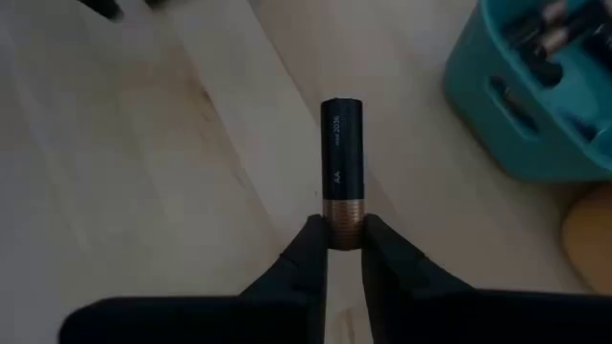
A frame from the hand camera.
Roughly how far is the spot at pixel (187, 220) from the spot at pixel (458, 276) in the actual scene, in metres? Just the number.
0.137
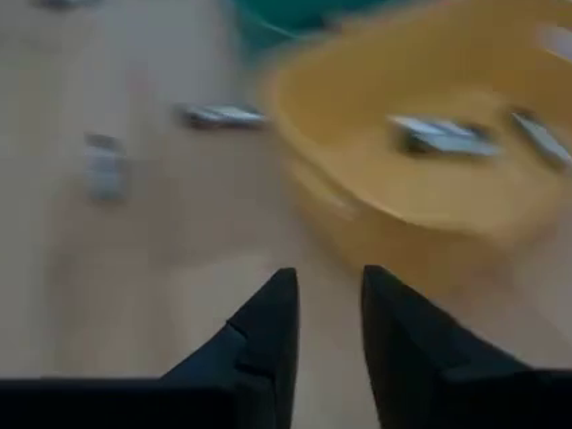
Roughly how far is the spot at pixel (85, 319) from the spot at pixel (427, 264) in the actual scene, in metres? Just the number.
0.133
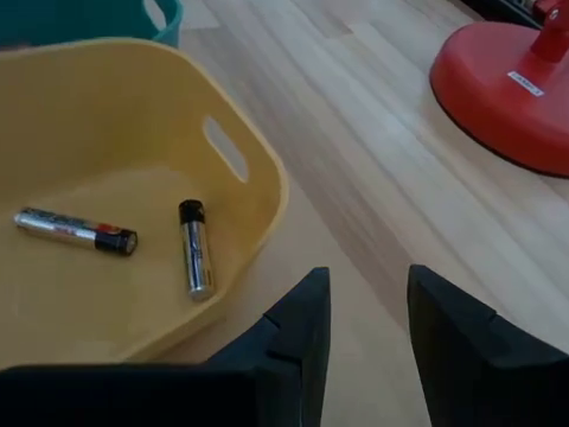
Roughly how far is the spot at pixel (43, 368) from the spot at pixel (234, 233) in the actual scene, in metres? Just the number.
0.123
